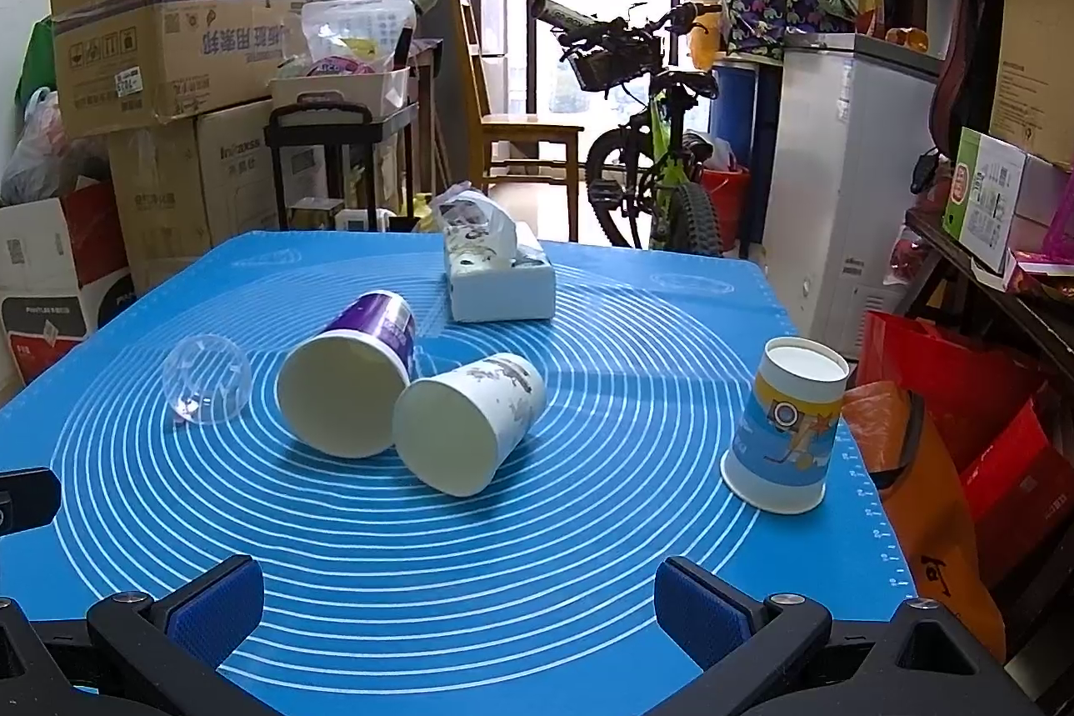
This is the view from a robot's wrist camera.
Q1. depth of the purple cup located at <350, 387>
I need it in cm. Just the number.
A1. 35.4

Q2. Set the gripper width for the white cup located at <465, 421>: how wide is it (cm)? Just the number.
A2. 6.2

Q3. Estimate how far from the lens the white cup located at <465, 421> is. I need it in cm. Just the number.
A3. 32.2

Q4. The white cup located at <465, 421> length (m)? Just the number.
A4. 0.092

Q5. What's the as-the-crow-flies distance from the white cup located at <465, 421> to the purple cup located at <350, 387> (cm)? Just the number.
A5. 7.6

